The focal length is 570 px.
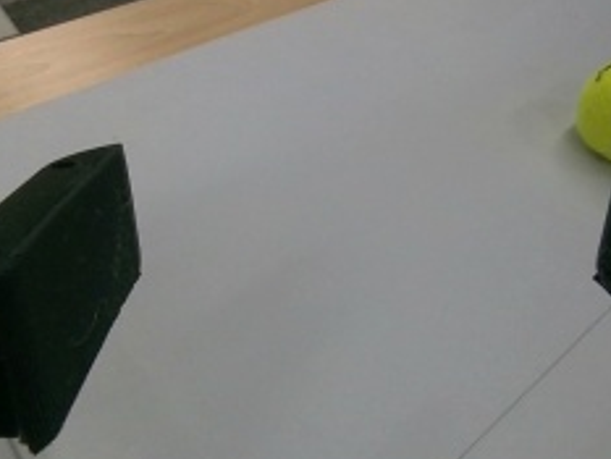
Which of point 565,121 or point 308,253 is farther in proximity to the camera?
point 565,121

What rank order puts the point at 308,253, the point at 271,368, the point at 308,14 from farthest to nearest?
the point at 308,14
the point at 308,253
the point at 271,368

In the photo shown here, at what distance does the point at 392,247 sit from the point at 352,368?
0.242ft

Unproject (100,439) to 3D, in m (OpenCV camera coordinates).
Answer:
(-0.082, 0.084, 0.232)

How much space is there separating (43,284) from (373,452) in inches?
7.68

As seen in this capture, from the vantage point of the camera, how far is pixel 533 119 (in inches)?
14.96

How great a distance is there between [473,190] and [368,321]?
4.47 inches

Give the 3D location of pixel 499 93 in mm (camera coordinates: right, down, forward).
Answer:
(137, -96, 394)

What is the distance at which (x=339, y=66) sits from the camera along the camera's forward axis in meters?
0.395

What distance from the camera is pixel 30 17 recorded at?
1.526 m

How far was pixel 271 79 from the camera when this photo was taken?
0.381m

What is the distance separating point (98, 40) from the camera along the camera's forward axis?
42.7 cm

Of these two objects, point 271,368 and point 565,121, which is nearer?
point 271,368

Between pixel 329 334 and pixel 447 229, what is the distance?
9.6cm

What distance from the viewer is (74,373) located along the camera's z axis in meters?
0.081

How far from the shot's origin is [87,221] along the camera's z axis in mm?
85

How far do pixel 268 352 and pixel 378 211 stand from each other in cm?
10.5

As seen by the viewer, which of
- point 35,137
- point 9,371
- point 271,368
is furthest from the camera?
point 35,137

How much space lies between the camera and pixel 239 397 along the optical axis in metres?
0.247

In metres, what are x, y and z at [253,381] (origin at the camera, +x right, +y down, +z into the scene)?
(-0.023, 0.067, 0.251)

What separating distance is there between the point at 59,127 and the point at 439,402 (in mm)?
260

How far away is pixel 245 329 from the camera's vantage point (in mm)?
267
